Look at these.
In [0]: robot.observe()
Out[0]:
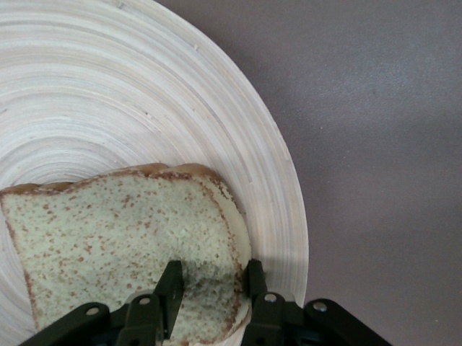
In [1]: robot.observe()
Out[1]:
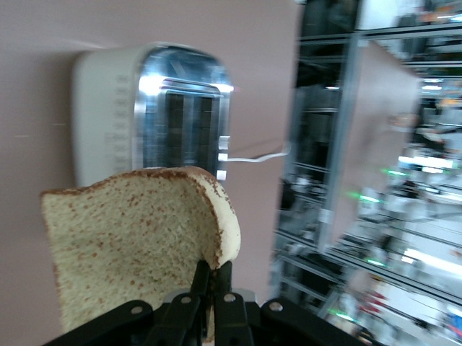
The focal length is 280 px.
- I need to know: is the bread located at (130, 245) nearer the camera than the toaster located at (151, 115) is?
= yes
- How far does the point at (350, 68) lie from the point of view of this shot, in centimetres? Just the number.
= 129.3
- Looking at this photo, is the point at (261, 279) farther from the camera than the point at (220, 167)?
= yes
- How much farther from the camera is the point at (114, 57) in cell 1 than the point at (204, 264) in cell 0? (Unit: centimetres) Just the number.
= 17.6
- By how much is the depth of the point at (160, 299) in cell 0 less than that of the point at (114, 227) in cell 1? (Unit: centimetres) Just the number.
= 4.3
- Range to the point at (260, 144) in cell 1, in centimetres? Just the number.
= 81.7
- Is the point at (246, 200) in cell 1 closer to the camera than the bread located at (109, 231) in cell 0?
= no
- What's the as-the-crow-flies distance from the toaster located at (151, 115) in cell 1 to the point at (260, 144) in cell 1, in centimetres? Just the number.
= 53.5
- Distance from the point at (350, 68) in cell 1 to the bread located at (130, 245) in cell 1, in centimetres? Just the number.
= 139.2
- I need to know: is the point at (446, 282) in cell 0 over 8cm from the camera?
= yes
